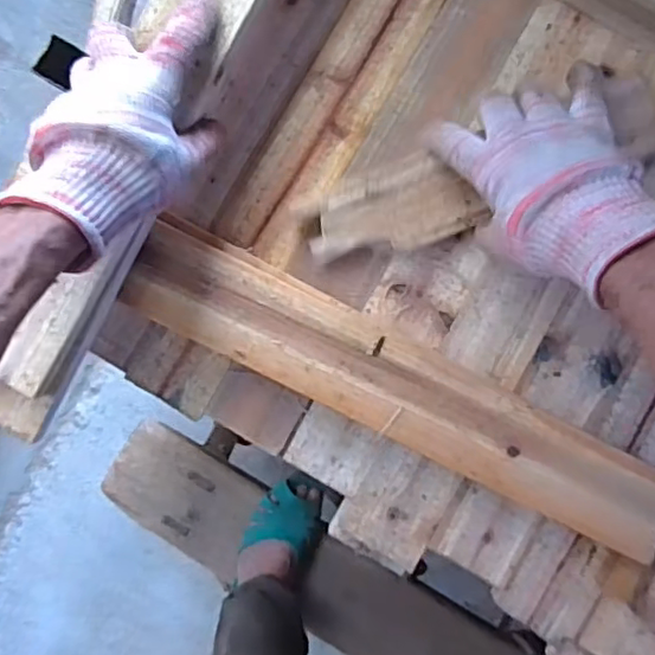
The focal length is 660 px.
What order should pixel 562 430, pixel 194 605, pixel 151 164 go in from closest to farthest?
pixel 151 164 < pixel 562 430 < pixel 194 605

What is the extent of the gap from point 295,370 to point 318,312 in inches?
1.64

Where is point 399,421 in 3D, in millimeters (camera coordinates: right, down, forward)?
(49, 60, 459)

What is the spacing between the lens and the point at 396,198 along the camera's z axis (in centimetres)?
45.5

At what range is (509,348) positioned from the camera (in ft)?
1.59

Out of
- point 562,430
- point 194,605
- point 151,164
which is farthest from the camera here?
point 194,605

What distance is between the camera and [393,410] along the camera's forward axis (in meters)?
0.46

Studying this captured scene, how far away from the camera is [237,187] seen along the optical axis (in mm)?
476

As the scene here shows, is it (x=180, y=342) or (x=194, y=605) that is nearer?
(x=180, y=342)

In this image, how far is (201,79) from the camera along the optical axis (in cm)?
40.7

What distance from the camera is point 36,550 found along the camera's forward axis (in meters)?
1.62

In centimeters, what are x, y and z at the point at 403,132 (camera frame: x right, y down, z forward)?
(5.6, -14.4, 47.1)

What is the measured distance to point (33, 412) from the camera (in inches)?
17.22

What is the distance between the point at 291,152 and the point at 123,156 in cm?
14.8

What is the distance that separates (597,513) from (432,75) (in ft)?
1.06

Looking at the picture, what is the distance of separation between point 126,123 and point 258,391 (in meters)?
0.21

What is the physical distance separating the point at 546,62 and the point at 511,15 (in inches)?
1.73

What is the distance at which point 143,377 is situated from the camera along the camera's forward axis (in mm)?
489

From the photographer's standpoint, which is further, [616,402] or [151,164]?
[616,402]

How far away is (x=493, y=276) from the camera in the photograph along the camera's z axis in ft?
1.58

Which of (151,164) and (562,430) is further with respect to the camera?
(562,430)

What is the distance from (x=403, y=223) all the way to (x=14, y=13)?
4.887 feet

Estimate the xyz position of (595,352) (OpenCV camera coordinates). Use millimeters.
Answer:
(194, 16, 486)
